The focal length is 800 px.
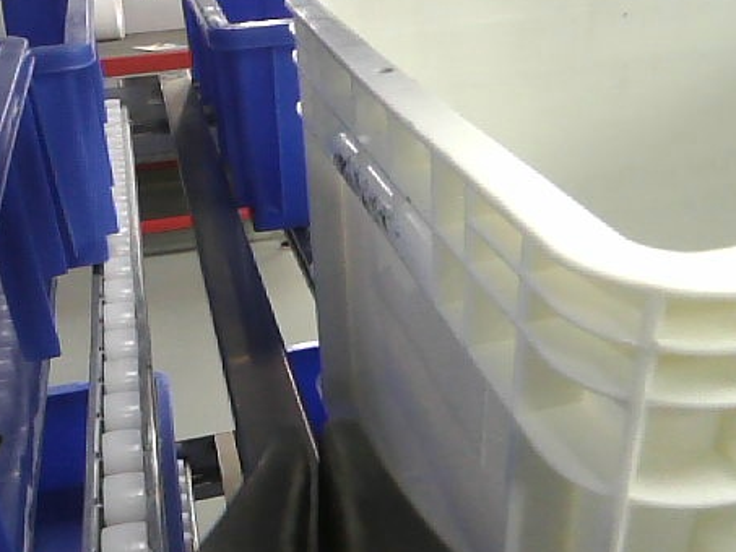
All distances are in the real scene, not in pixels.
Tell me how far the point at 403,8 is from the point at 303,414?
210mm

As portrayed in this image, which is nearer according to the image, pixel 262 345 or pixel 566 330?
pixel 566 330

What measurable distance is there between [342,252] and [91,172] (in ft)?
1.01

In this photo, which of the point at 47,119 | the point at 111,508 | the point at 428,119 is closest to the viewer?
the point at 428,119

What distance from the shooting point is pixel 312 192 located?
14.71 inches

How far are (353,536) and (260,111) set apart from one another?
550mm

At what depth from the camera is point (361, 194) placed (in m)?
0.29

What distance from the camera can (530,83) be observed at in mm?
420

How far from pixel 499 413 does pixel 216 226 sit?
452 millimetres

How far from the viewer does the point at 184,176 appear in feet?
2.38

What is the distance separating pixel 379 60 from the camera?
0.27m

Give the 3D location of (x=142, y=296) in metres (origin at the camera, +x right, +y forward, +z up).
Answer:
(-0.168, 0.591, -0.015)

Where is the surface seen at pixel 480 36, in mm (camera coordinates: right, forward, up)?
(55, 402, 118)

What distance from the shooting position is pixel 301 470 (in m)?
0.10

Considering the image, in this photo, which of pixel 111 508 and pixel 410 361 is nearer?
pixel 410 361

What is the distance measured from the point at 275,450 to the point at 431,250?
0.420 ft

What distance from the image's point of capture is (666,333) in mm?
148

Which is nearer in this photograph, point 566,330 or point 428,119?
point 566,330

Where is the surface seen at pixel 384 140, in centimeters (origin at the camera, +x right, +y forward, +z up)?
(0.5, 24.8, 4.2)

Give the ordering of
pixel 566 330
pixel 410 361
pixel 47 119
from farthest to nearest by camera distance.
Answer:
pixel 47 119 > pixel 410 361 > pixel 566 330

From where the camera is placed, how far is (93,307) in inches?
22.52

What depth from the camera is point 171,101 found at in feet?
3.03

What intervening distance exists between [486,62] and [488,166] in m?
0.24
